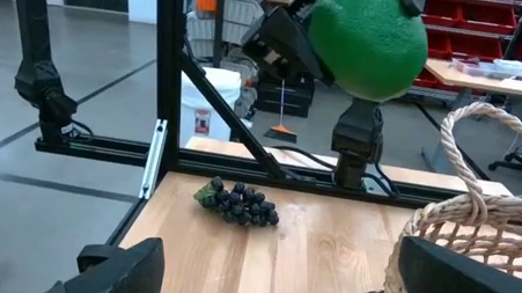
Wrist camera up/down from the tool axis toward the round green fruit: Up
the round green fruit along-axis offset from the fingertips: 13.6 centimetres
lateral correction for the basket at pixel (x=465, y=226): Right
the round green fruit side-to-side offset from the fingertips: 6.2 centimetres to the right
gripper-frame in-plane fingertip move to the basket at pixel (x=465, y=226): 21.9 centimetres to the right, 11.8 centimetres down
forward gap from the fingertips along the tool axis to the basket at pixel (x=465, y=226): 25.4 centimetres
